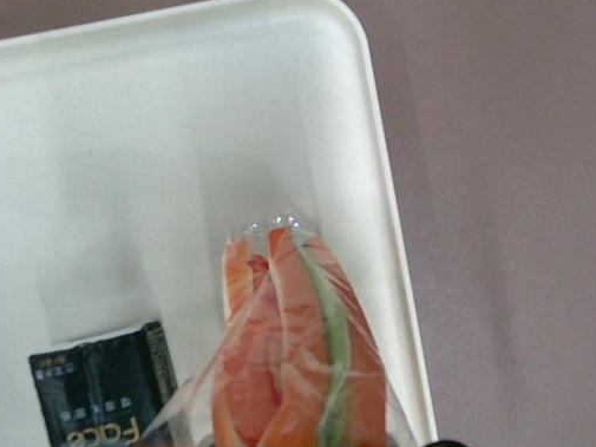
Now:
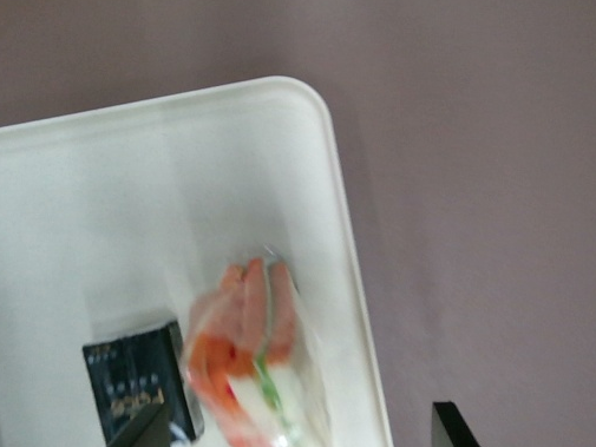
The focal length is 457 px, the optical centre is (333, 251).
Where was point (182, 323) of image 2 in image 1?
[167, 325]
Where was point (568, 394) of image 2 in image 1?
out of view
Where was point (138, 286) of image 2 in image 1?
[109, 273]
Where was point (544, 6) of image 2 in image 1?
out of view
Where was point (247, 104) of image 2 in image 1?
[254, 28]
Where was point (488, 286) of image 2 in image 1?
[578, 277]
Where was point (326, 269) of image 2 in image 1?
[360, 253]
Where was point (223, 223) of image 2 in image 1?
[222, 190]
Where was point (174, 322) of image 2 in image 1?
[154, 323]
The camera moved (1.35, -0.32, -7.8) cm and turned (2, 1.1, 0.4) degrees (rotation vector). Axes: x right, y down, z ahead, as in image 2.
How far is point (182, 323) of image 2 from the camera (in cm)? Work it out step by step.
In image 1: (167, 325)
Lens distortion: small
With the camera's turn undone = (167, 325) rotated by (-2, -1.1, -0.4) degrees = (156, 343)
Disparity in x = 156 − 182 = -26 px
Pixels from centre = 156 − 333 = -177 px
Depth = (focal length × move right − pixels from centre × move ahead) / disparity = (457 × 1.35 − (-177) × (-7.8)) / (-26) = (616.95 − 1380.6) / (-26) = -763.65 / (-26) = 29.4 cm
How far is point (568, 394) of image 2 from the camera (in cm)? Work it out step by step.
In image 1: out of view, so can't triangulate
Estimated depth ≈ 30.2 cm
